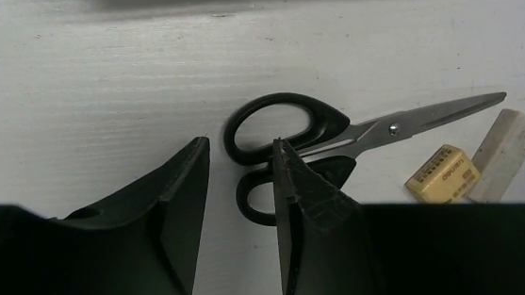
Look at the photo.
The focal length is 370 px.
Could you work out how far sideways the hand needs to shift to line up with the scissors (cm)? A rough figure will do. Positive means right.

+4

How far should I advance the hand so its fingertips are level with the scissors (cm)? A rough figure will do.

2

